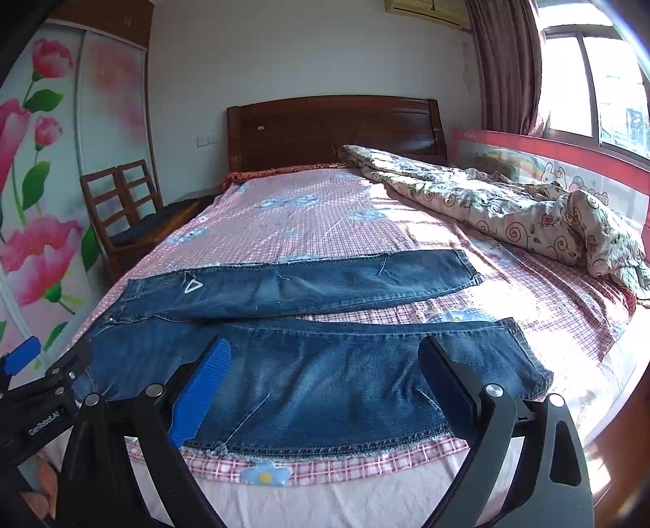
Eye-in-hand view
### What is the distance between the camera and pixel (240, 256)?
587 mm

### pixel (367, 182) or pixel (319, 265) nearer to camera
pixel (319, 265)

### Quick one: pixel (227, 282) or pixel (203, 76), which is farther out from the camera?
pixel (203, 76)

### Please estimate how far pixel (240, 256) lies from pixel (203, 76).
1892 mm

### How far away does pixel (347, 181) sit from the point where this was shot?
1192 mm

